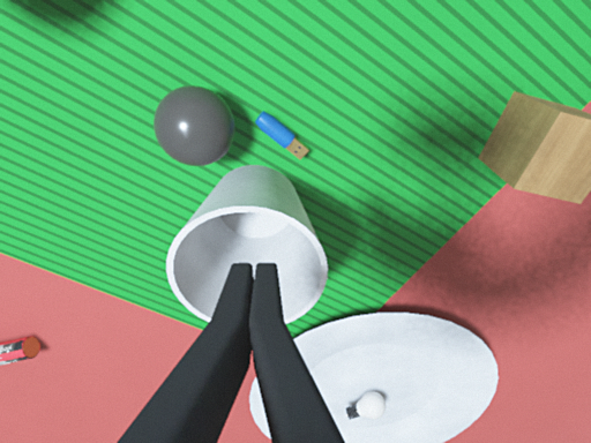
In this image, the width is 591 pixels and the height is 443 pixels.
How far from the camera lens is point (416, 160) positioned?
0.800ft

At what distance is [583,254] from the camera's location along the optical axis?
29.4 cm

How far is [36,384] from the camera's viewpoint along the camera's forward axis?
13.92 inches

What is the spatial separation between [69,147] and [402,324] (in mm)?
271

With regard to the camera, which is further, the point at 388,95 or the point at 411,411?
the point at 411,411

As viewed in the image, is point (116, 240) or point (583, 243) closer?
point (116, 240)

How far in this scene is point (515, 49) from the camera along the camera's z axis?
210 mm

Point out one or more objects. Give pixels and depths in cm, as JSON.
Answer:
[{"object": "plate", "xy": [402, 368], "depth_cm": 35.1}, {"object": "cup", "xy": [248, 242], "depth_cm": 26.2}, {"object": "bulb", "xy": [367, 406], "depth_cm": 35.0}, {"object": "cube", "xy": [541, 148], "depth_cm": 19.5}, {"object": "plug", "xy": [281, 134], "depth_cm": 21.9}, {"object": "ball", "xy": [194, 126], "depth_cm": 18.5}]

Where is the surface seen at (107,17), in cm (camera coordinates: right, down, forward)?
(-9.7, -10.6, 19.5)

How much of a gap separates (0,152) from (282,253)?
0.185 meters

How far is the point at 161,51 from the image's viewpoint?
204mm

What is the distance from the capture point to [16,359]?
1.008 ft

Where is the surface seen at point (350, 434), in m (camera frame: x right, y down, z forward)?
(0.059, 0.228, 0.402)

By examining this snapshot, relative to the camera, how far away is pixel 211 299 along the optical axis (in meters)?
0.216

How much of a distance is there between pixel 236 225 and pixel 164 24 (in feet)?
0.415

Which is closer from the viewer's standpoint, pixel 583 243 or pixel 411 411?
pixel 583 243

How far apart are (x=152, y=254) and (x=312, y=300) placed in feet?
0.446

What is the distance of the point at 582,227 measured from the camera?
0.280 m
